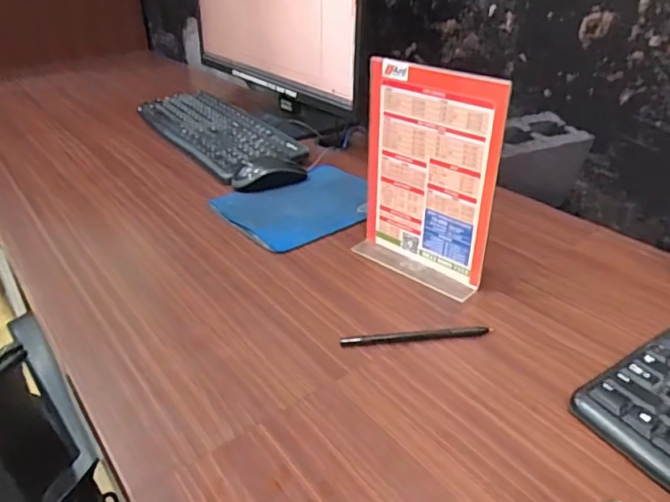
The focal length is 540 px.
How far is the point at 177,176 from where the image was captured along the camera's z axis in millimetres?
838

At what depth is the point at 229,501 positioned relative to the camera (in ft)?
1.15

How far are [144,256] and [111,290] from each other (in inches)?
2.90

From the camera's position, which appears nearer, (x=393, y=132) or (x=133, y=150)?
(x=393, y=132)

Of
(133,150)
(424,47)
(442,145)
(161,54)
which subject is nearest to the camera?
(442,145)

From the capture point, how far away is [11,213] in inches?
28.29

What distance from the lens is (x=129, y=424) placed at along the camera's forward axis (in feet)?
1.33

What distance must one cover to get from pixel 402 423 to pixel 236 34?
0.88 metres

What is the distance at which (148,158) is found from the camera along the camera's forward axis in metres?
0.93

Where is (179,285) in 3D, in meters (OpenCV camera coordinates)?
(-0.168, 0.037, 0.580)

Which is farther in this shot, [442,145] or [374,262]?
[374,262]

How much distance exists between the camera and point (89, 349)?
482 mm

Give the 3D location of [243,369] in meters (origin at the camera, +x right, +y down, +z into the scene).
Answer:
(-0.078, 0.101, 0.457)

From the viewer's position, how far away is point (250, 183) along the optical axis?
786 mm

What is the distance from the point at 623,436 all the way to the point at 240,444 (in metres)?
0.28

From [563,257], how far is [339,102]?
0.41m

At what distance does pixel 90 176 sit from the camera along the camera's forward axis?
2.806 feet

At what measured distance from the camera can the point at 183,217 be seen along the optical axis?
71.2 centimetres

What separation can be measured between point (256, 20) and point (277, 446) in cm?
82.1

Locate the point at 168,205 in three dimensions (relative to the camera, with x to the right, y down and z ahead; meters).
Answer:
(-0.231, -0.063, 0.748)

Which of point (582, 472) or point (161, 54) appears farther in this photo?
point (161, 54)

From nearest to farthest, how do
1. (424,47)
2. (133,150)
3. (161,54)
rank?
1. (424,47)
2. (133,150)
3. (161,54)

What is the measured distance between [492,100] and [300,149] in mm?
448
